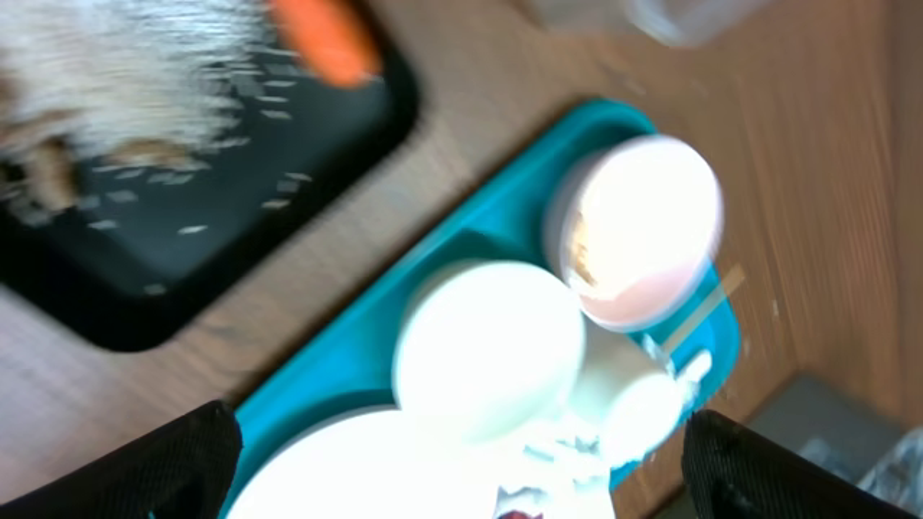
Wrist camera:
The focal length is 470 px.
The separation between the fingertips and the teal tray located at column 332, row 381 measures 21.3 centimeters.
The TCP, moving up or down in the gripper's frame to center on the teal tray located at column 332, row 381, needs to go 12.2 centimeters down.
